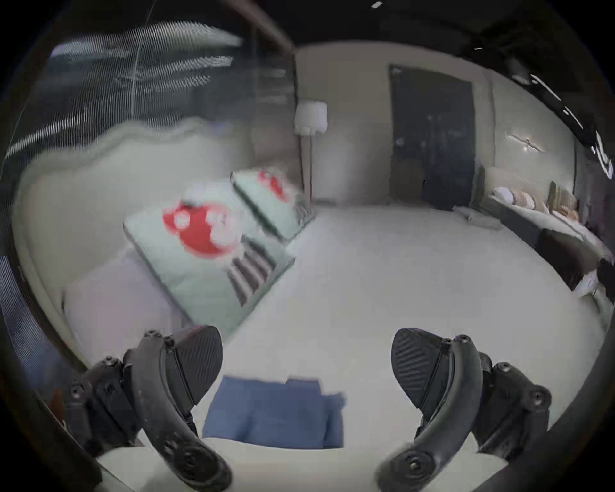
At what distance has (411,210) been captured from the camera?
1107 millimetres

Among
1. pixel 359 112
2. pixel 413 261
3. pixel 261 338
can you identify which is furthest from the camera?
pixel 359 112

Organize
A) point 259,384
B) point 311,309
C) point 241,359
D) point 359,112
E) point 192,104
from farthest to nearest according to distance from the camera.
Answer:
point 359,112 > point 192,104 > point 311,309 > point 241,359 > point 259,384

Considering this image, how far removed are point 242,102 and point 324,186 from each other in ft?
5.870

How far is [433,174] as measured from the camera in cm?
221.7

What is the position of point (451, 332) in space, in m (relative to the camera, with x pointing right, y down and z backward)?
(0.353, 0.213, -0.324)

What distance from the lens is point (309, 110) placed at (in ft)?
5.318

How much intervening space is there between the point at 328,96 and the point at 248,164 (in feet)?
6.310

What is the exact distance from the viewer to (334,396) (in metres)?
0.260

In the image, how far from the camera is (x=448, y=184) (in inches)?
87.09

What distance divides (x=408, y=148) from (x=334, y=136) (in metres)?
1.112

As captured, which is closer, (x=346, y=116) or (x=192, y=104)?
(x=192, y=104)

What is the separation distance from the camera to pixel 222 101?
0.909 m

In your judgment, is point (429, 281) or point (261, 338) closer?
point (261, 338)

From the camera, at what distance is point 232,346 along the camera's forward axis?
1.213 feet

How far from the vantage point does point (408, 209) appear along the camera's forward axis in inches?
44.85

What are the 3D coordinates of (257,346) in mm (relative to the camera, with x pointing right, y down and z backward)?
(-117, 235, -373)

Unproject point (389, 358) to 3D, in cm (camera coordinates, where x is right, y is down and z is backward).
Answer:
(17.2, 23.8, -31.3)

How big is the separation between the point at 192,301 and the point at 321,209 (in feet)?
3.331

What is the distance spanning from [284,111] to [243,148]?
3.994 ft

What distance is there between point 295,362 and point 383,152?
2.761m

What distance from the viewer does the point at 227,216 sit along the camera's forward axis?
0.532 m

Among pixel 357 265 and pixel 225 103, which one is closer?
pixel 357 265
